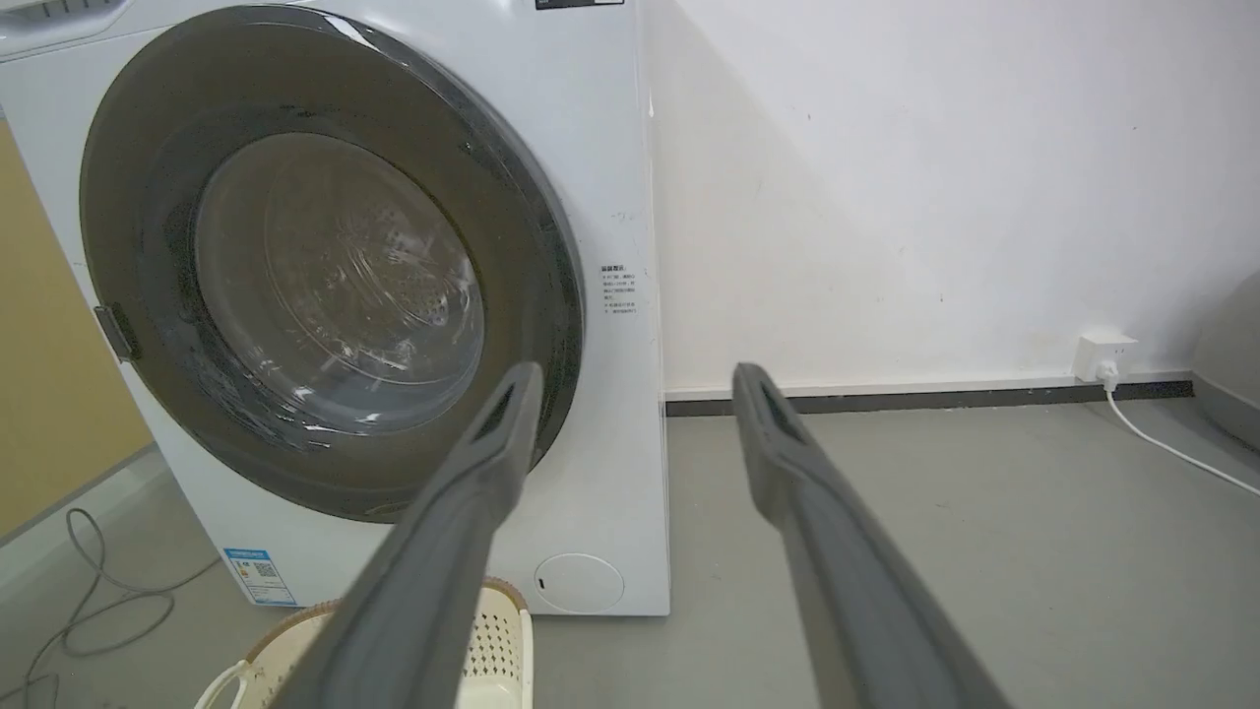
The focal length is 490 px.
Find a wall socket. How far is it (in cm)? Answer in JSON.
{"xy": [1104, 346], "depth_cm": 91.5}
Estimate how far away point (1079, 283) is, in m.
0.904
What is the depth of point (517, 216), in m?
0.388
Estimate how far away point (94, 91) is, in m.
0.400
